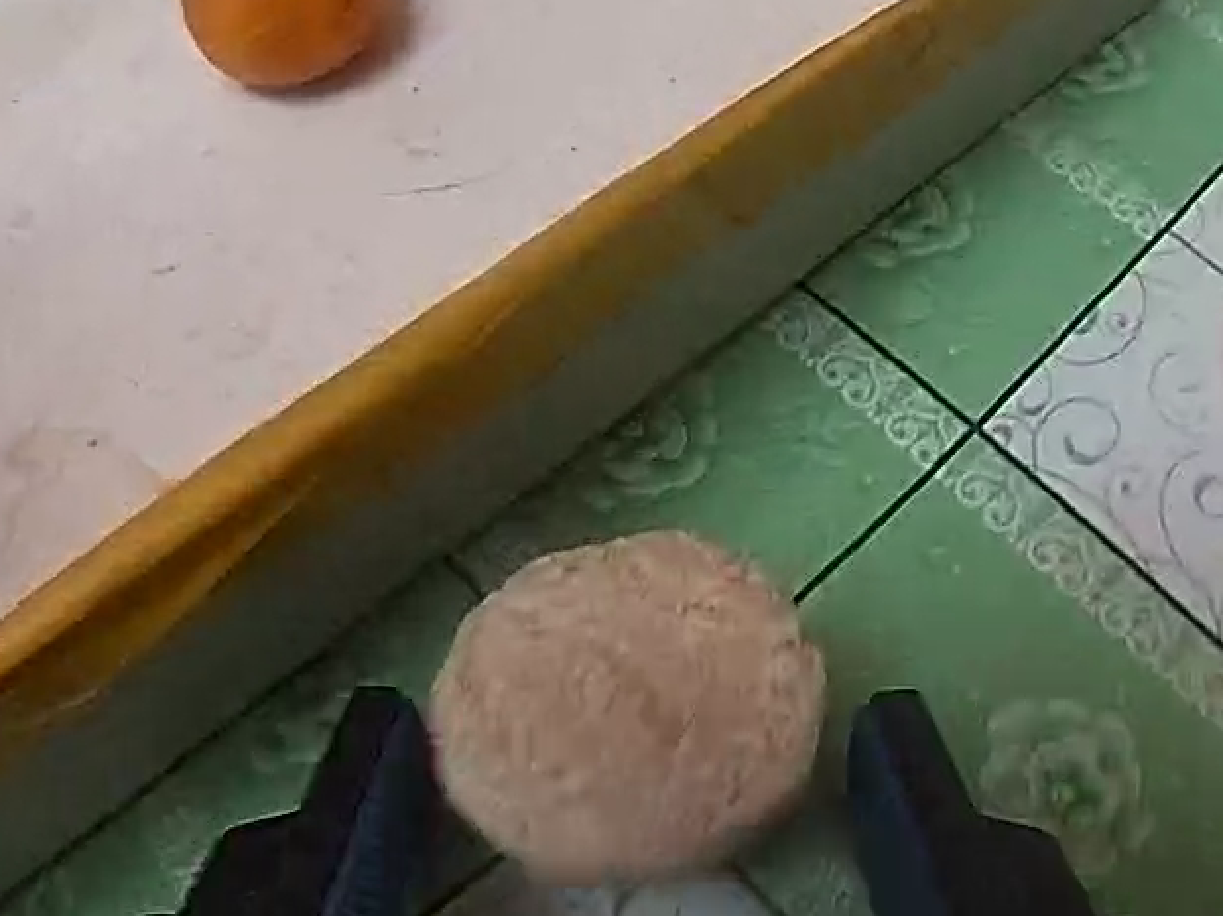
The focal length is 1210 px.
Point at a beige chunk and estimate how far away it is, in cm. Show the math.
Position in the image: (629, 729)
Edges: (432, 734), (827, 685)
Size in pixels = √((827 − 432)² + (734 − 685)²) = 398 px
Actual size ≈ 3.6 cm
Distance = focal length × actual size / size in pixels = 1210 × 3.6 / 398 = 10.9 cm
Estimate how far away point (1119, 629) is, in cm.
13.3
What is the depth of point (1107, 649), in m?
0.132
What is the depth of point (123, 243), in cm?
17.1
